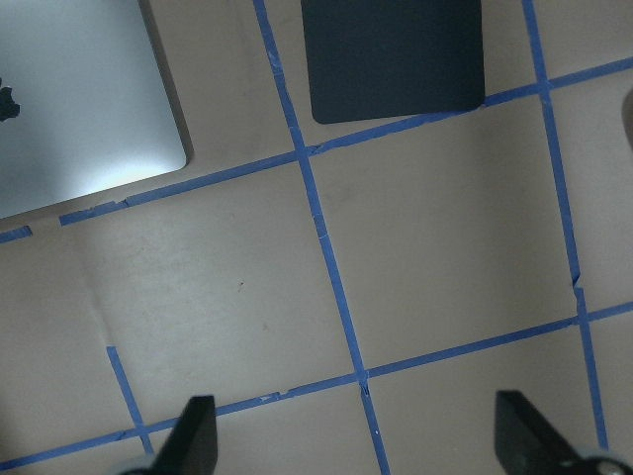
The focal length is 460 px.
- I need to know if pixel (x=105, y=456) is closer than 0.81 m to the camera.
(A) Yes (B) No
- A
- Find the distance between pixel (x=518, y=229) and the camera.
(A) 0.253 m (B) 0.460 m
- B
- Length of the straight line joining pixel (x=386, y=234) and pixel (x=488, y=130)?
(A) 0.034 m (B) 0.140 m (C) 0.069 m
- B
